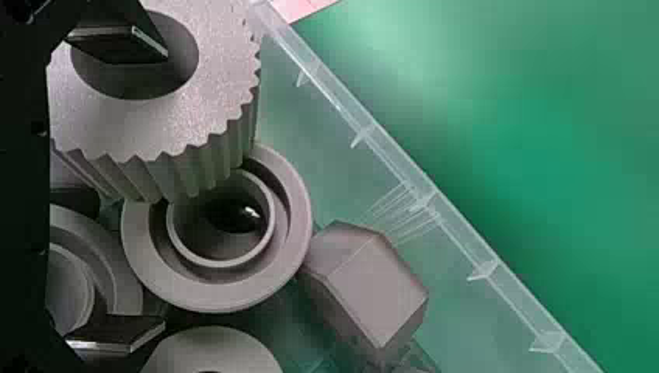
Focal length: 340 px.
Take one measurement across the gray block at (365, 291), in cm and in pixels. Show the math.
Actual size ≈ 9.0 cm
Edge pixels: (320, 233), (405, 343)
Size in the image = √((405 − 320)² + (343 − 233)²) = 139 px
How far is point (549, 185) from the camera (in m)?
0.394
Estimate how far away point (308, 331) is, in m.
0.268
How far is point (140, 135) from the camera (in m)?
0.135
